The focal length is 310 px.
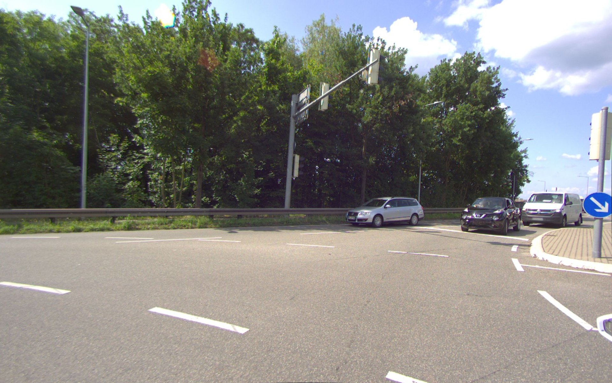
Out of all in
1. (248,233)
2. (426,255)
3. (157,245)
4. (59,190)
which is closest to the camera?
(426,255)

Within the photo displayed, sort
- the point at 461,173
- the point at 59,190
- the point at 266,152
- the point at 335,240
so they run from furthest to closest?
1. the point at 461,173
2. the point at 266,152
3. the point at 59,190
4. the point at 335,240

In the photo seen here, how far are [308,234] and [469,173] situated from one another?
33510mm

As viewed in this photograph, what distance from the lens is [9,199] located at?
15172 mm

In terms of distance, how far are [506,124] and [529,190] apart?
2085 cm

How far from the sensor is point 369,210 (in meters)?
15.7

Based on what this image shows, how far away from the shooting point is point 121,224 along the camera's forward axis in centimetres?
1225

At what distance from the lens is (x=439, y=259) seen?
728 cm

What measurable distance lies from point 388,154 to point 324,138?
7.46m

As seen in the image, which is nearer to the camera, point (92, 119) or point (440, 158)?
point (92, 119)

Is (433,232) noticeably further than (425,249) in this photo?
Yes

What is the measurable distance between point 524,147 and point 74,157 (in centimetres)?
4082

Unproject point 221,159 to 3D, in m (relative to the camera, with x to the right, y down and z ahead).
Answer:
(-5.79, -2.21, 20.83)

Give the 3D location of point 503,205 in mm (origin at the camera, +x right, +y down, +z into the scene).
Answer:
(8685, 484, 13938)

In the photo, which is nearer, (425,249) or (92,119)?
(425,249)

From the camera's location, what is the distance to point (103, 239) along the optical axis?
913cm

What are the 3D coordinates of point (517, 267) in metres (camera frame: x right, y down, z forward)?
(4.33, 1.47, 6.49)

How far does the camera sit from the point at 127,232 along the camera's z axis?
11.1 metres

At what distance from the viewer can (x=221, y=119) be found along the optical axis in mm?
18468

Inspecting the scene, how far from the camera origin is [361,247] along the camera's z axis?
8.42m

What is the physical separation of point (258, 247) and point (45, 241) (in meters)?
5.87

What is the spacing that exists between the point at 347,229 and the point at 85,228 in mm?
10005

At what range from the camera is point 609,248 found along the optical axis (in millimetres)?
8423
